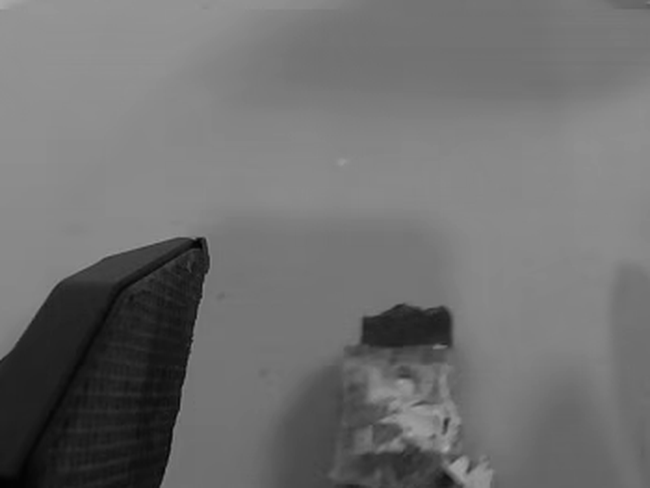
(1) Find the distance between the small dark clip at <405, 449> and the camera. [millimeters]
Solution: 102 mm
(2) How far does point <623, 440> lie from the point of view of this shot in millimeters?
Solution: 104 mm
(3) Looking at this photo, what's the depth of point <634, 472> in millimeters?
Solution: 101 mm
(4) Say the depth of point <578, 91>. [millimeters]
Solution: 146 mm
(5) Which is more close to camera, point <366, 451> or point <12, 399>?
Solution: point <12, 399>
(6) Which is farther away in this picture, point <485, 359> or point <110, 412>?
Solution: point <485, 359>
